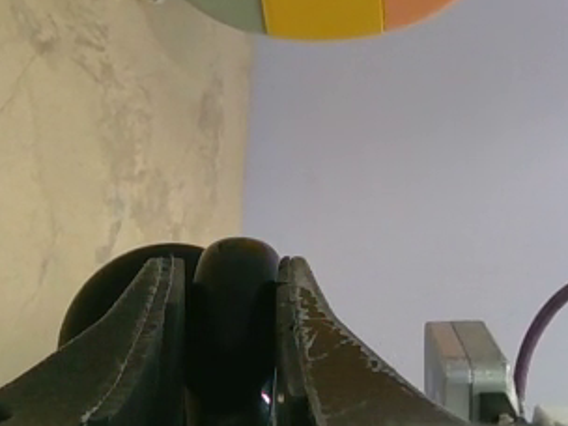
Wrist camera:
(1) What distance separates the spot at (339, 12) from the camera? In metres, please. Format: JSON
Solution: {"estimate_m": 0.478}
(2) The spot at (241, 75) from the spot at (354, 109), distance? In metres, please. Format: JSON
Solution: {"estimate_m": 0.141}
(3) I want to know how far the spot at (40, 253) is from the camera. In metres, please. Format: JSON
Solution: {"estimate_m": 0.397}
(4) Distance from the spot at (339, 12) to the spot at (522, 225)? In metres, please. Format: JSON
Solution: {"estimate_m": 0.428}
